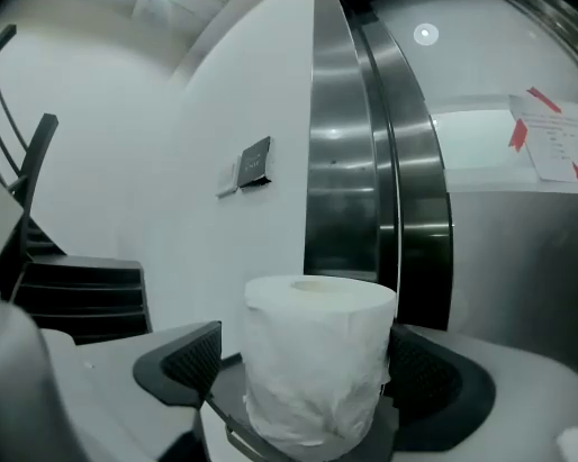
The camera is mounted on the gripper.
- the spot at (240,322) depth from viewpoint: 11.9in.
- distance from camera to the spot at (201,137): 24.0in.
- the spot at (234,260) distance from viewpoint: 13.2in.
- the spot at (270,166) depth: 11.8in.
